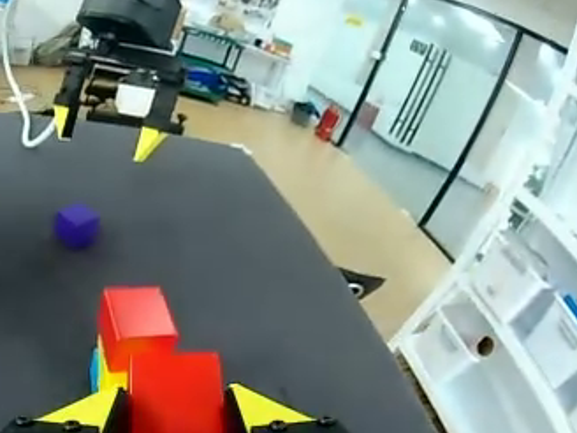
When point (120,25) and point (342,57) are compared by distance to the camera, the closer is point (120,25).
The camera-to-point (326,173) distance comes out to 11.5 ft.
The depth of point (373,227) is 9.6 ft.
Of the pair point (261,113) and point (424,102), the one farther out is point (261,113).
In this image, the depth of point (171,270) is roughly 1.2 ft.
